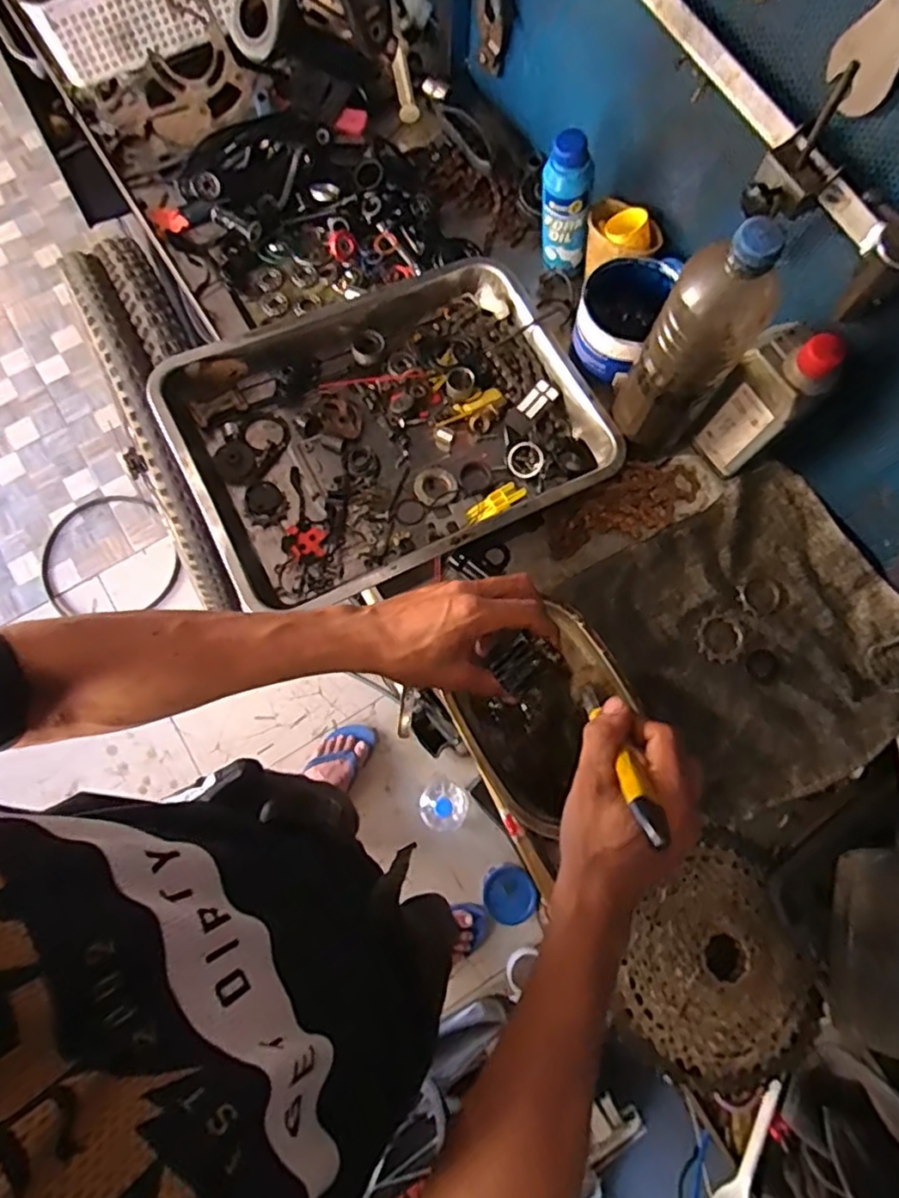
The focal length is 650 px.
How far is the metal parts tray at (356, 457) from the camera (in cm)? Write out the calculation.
Opposite edges: (198, 511), (559, 345)
True size ≈ 39.6 cm
Size in pixels = √((559 − 198)² + (511 − 345)²) = 397 px
Depth = focal length × true size / size in pixels = 650 × 39.6 / 397 = 64.8 cm
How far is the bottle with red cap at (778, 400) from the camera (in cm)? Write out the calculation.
Opposite edges: (832, 329), (705, 461)
True size ≈ 16.6 cm
Size in pixels = √((832 − 705)² + (461 − 329)²) = 183 px
Depth = focal length × true size / size in pixels = 650 × 16.6 / 183 = 59.0 cm
